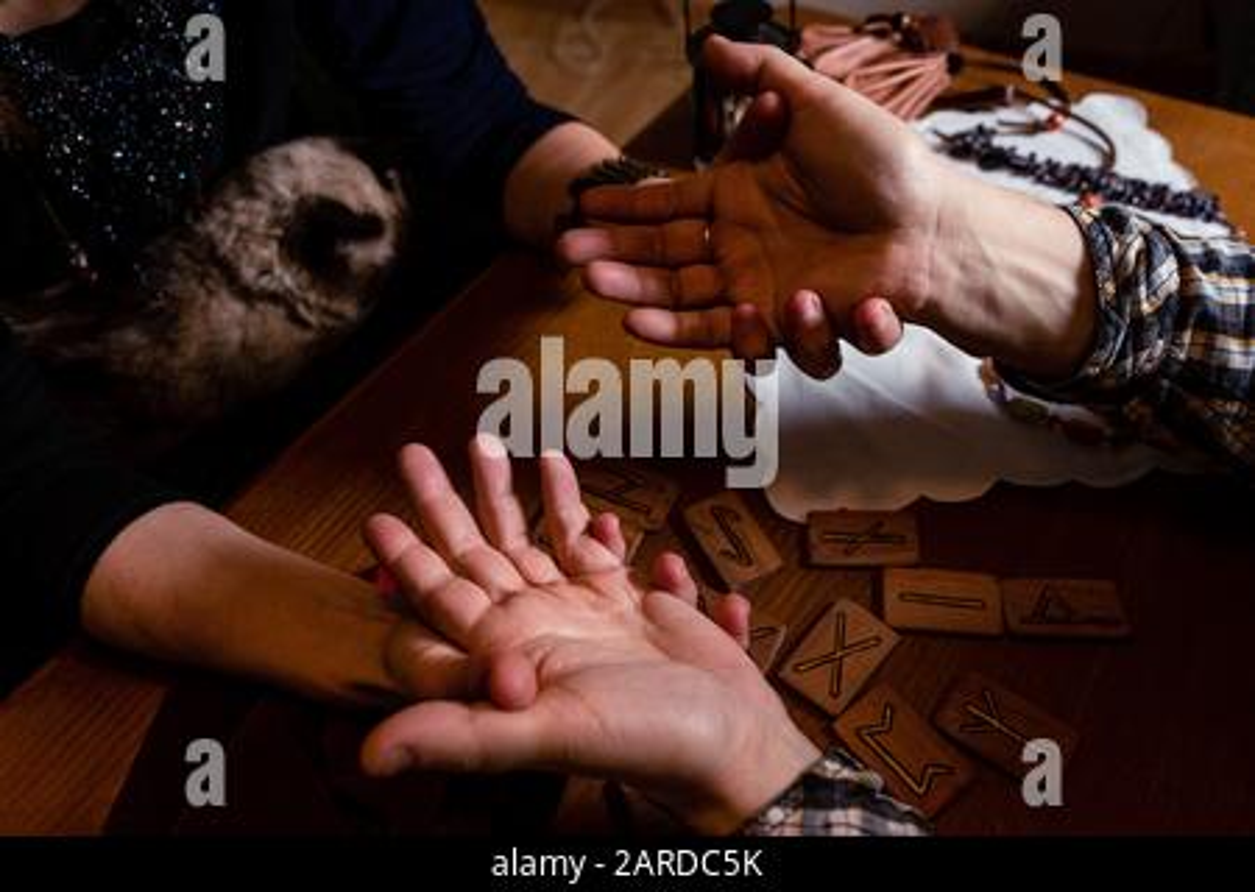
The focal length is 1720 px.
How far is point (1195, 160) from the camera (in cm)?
97.3
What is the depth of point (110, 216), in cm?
87.3
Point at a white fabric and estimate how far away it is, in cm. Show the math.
Pixel: (941, 386)
Opposite edges: (801, 519), (1164, 140)
Size in the image = √((1164 − 801)² + (519 − 140)²) = 525 px
True size ≈ 25.7 cm
Depth = focal length × true size ÷ size in the image = 1720 × 25.7 ÷ 525 = 84.2 cm
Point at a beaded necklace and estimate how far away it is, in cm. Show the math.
Pixel: (1069, 171)
Opposite edges: (938, 104), (1239, 232)
Size in the image = √((1239 − 938)² + (232 − 104)²) = 327 px
True size ≈ 18.2 cm
Depth = focal length × true size ÷ size in the image = 1720 × 18.2 ÷ 327 = 95.7 cm
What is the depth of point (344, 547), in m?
0.800
